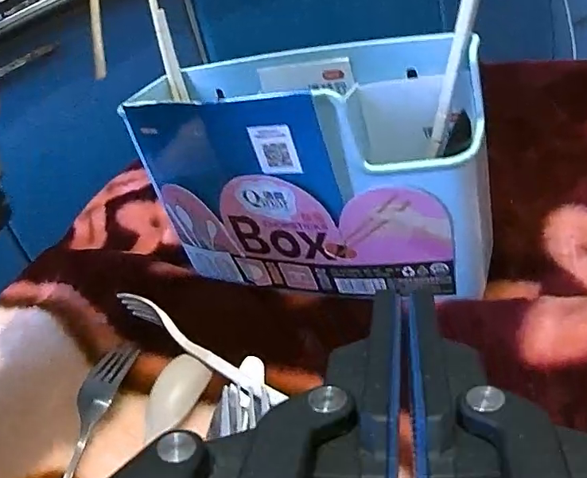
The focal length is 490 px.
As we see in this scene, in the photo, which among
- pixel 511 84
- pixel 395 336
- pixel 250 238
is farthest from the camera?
pixel 511 84

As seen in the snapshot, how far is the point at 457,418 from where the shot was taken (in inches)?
2.94

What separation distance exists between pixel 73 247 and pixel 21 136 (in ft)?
1.00

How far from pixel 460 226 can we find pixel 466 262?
0.02 meters

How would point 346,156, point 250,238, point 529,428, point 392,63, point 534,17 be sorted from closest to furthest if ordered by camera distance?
1. point 529,428
2. point 346,156
3. point 392,63
4. point 250,238
5. point 534,17

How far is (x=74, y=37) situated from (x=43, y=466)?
0.56 m

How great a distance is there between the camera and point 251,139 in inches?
8.19

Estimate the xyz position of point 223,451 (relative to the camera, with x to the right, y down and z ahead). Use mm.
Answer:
(-13, 36, 77)

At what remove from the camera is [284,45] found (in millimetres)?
731

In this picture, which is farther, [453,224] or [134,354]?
[134,354]

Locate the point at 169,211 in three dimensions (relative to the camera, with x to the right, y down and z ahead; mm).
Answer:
(-74, -15, 281)

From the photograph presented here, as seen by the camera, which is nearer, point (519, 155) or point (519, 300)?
point (519, 300)

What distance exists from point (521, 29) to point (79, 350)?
3.574 ft

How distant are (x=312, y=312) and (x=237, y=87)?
136 millimetres

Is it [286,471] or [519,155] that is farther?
[519,155]

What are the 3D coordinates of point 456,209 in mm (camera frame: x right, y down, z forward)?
(70, -12, 201)

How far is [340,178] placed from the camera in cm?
20.4

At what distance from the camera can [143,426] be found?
21.9 cm

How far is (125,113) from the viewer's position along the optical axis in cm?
24.7

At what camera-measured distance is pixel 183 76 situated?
0.29 metres

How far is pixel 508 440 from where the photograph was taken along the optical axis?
64 millimetres

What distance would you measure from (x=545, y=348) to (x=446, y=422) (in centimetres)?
13.8

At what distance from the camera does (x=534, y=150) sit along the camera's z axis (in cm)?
30.5
